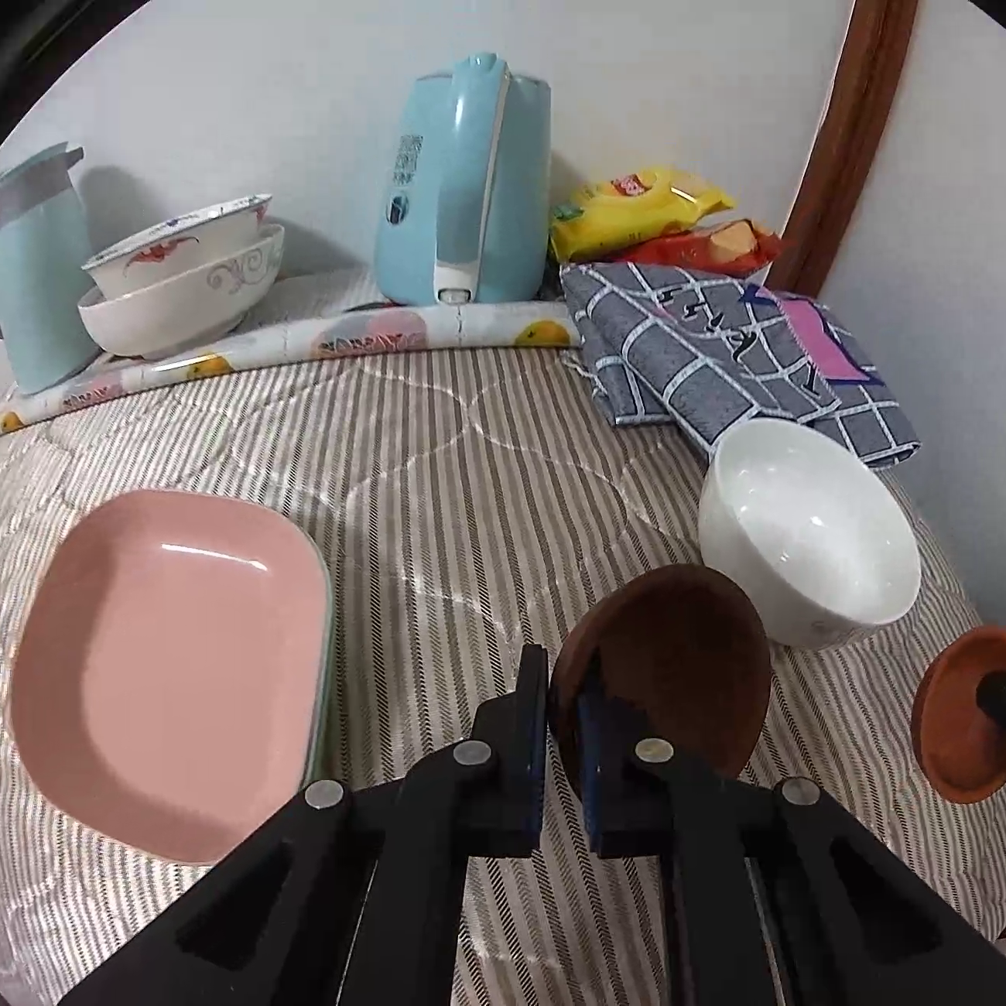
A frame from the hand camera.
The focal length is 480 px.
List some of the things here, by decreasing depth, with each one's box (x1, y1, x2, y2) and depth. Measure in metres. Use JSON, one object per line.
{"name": "yellow snack bag", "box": [549, 167, 736, 263], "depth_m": 0.348}
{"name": "red snack bag", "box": [611, 219, 782, 278], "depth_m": 0.312}
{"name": "gray checkered cloth", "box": [561, 262, 920, 467], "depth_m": 0.250}
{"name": "light blue electric kettle", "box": [375, 53, 550, 305], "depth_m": 0.238}
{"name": "white bowl", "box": [698, 419, 921, 648], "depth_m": 0.230}

